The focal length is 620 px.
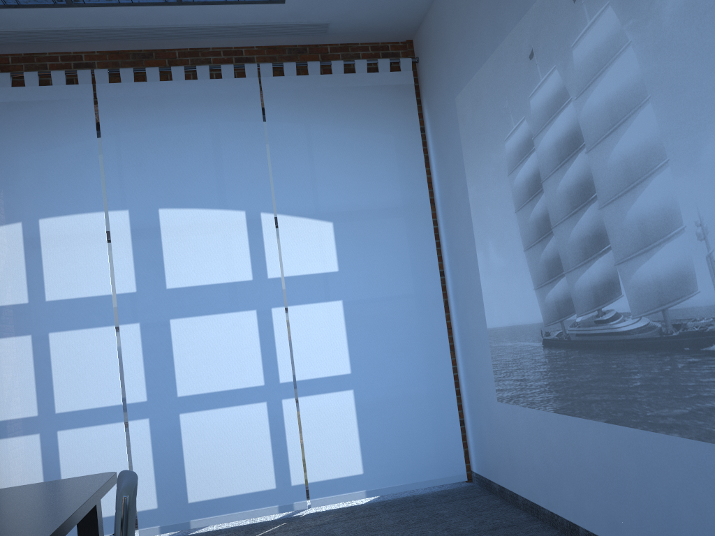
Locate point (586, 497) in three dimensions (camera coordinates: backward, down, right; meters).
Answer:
(-3.53, 1.17, 1.31)

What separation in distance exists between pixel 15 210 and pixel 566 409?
4295 millimetres

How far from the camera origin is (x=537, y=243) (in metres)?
3.77

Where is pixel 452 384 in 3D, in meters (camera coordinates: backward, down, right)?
(-5.34, 0.80, 0.82)

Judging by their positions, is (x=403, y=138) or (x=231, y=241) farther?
(x=403, y=138)

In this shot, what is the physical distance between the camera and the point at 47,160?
492cm

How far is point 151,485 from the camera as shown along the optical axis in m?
4.83

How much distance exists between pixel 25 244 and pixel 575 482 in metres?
4.32

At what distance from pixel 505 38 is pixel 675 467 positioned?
2689 mm

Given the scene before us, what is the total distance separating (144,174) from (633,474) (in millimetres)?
4129

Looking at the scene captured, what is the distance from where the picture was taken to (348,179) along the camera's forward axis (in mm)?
5351

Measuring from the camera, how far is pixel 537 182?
3.70 meters

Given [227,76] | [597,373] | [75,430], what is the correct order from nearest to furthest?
[597,373] < [75,430] < [227,76]

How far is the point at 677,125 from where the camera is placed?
2518 millimetres

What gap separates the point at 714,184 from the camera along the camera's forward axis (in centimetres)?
236

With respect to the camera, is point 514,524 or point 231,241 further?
point 231,241

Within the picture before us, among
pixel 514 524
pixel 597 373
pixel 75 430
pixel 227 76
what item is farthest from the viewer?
pixel 227 76

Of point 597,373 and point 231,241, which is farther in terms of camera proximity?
point 231,241

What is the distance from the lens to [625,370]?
9.99 ft

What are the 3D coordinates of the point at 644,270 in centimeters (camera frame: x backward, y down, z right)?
(-282, -10, 131)

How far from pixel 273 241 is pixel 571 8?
2894 millimetres

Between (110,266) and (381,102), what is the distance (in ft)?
9.18

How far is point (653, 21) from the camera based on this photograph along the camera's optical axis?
2588 mm
